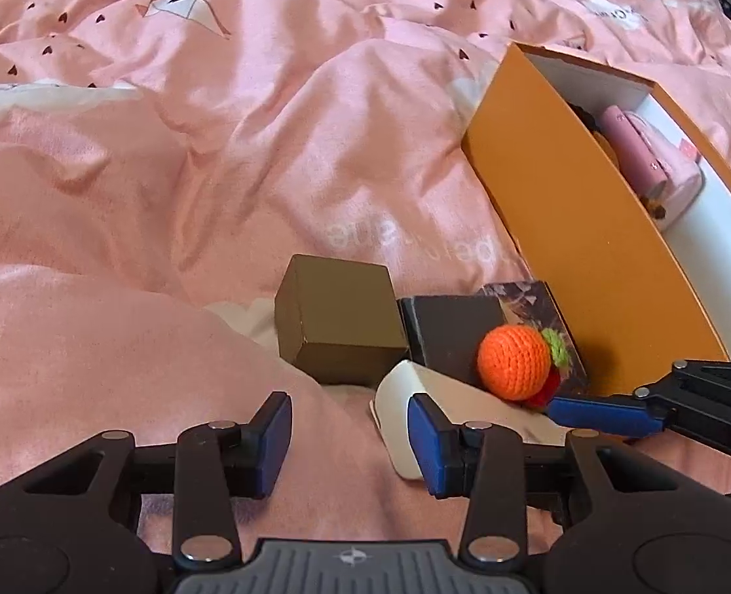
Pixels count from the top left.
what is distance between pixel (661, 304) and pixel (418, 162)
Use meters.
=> 0.210 m
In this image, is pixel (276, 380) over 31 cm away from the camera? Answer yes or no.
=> no
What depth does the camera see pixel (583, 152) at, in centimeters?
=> 29.0 cm
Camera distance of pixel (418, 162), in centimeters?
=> 37.1 cm
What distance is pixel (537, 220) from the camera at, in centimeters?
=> 34.3 cm
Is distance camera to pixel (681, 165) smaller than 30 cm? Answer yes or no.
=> no
